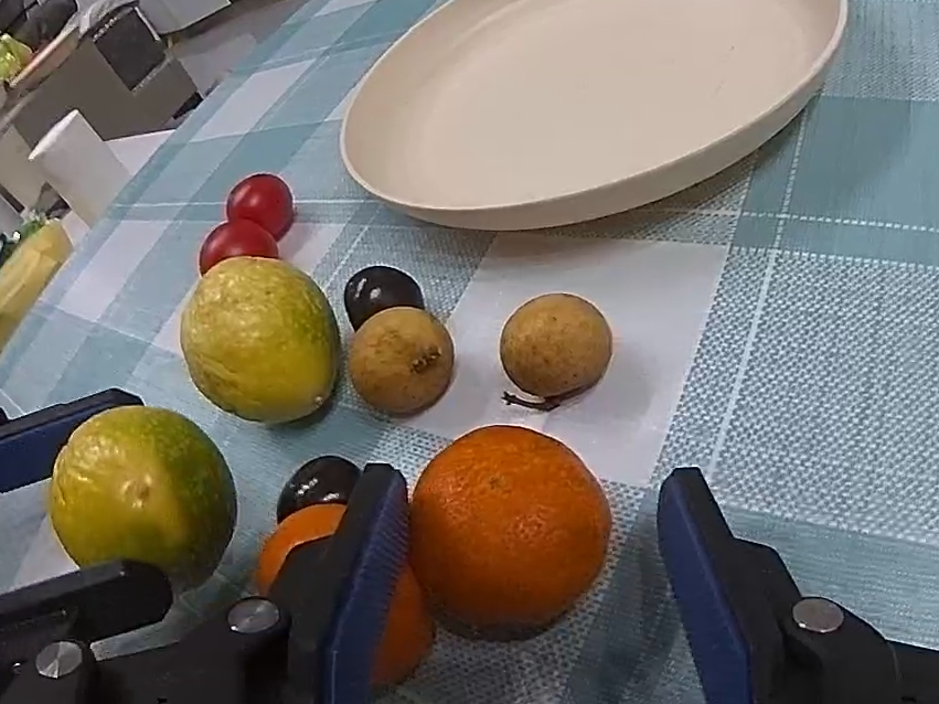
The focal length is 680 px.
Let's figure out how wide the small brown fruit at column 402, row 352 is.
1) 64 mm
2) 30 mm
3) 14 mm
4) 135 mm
2) 30 mm
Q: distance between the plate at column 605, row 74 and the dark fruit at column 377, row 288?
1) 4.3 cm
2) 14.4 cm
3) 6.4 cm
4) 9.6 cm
2) 14.4 cm
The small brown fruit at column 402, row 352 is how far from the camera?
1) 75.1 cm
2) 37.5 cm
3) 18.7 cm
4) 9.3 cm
3) 18.7 cm
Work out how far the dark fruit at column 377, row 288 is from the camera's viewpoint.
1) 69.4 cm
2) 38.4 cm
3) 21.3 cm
3) 21.3 cm
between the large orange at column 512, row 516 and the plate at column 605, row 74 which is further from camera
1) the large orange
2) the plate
2) the plate
